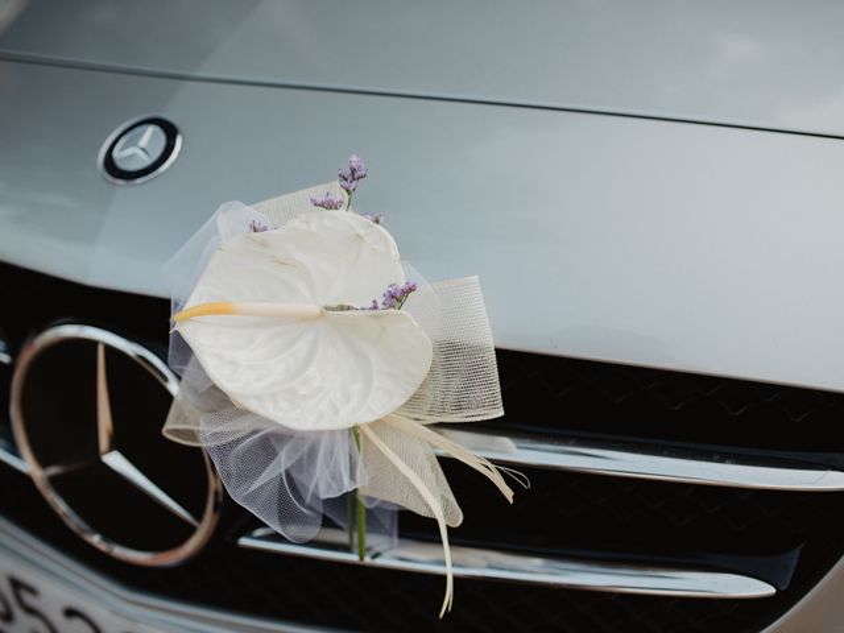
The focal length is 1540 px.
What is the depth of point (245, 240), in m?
0.987
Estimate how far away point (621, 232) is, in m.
1.045
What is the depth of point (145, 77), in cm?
121.1
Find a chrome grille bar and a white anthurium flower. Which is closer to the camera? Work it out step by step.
Chrome grille bar: pixel (518, 567), depth ≈ 109.5 cm
White anthurium flower: pixel (306, 325), depth ≈ 96.2 cm
Comparison: 96.2 < 109.5
Closer to the camera: white anthurium flower
